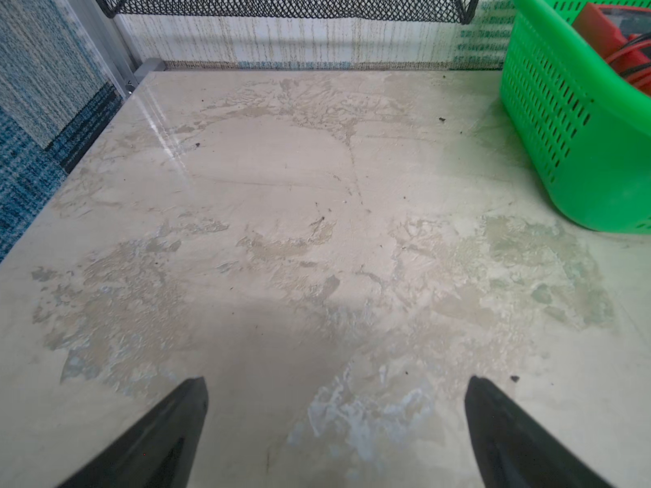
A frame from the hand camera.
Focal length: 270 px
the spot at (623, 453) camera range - 13 centimetres
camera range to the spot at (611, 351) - 15 centimetres
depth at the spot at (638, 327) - 16 centimetres
